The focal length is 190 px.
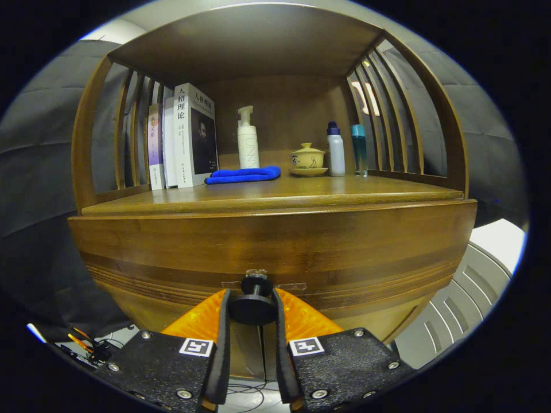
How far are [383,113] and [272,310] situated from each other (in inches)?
16.63

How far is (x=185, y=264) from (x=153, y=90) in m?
0.48

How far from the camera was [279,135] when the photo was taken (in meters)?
0.47

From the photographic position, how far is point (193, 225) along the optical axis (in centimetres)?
14.8

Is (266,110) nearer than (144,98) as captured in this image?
No

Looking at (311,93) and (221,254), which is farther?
(311,93)

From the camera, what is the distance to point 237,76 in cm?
40.7

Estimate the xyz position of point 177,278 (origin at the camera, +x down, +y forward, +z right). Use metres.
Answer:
(0.086, 0.162, -0.099)

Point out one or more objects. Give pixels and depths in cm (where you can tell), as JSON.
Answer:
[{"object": "lidded cup", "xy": [308, 159], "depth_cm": 36.8}, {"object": "white pump bottle", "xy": [247, 140], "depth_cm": 37.8}, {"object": "round black drawer knob", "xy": [253, 308], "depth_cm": 11.4}, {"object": "folded blue cloth", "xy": [243, 175], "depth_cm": 35.0}, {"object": "brown wooden countertop", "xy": [280, 197]}]

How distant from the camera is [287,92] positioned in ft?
1.42

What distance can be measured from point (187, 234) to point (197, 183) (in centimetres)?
22.8

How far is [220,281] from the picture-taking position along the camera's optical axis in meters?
0.16

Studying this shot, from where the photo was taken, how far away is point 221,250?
15.2cm

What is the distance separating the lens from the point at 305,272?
0.15 metres

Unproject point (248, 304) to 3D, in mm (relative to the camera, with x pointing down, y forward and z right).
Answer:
(79, 114, -17)

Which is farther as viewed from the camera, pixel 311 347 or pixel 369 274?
pixel 369 274

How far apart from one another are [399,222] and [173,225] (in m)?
0.20

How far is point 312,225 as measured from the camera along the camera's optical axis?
5.75 inches
